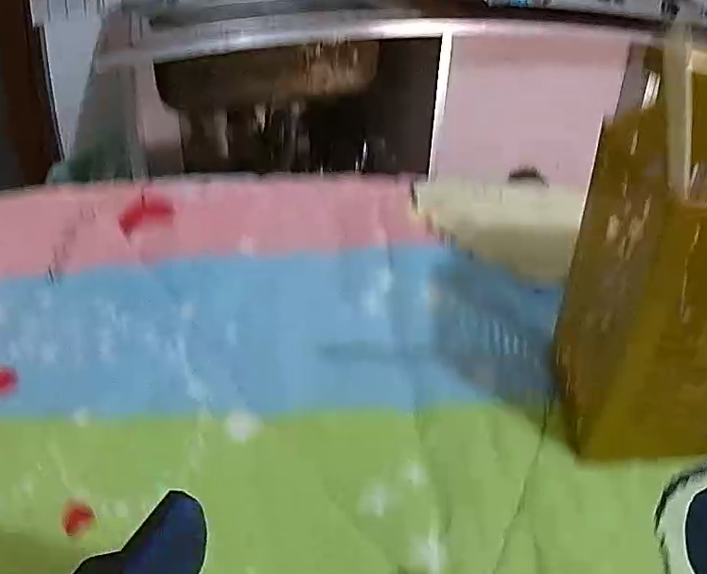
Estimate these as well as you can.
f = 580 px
**distance from camera to the cartoon tablecloth near (254, 316)? Measure in centimeters. Number only.**
29.7

**Tell which is farther away: the spot at pixel (348, 489) or the spot at pixel (53, 337).**
spot at pixel (53, 337)

**How far is the spot at pixel (85, 2) from me, looking through this camera? Measure in centimeters. Number only.**
120.2

